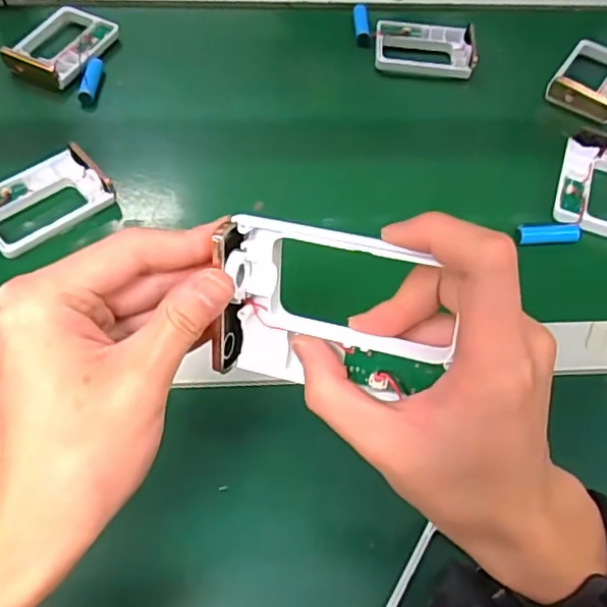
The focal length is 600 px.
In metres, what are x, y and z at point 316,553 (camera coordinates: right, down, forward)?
(0.008, 0.149, 0.358)

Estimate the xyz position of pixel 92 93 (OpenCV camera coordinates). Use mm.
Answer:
(-196, -195, 559)

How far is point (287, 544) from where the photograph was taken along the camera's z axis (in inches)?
14.26

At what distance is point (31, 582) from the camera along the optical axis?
0.652ft

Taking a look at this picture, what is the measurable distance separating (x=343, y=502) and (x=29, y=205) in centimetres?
34.0

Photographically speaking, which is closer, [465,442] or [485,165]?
[465,442]

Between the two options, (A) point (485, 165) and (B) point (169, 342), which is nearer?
(B) point (169, 342)

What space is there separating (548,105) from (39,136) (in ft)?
1.586

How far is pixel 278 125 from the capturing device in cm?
56.0

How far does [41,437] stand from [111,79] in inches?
18.81

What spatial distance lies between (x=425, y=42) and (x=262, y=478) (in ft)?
1.586

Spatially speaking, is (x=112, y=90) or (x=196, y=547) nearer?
(x=196, y=547)

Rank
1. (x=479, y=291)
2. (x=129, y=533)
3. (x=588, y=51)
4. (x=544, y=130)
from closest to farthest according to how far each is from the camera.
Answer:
(x=479, y=291) < (x=129, y=533) < (x=544, y=130) < (x=588, y=51)

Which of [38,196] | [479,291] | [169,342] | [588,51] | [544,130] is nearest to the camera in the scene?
[479,291]

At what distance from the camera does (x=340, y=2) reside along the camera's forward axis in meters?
0.659

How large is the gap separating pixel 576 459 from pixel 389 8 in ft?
1.624

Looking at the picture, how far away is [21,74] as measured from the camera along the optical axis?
0.577 meters

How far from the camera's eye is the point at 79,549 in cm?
20.2

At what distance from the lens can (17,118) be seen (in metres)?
0.555

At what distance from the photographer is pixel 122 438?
0.664 ft

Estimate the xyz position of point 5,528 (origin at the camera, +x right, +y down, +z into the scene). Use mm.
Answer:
(-98, 74, 197)

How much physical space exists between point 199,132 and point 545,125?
0.328 m

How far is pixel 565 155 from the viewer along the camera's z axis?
0.544 metres
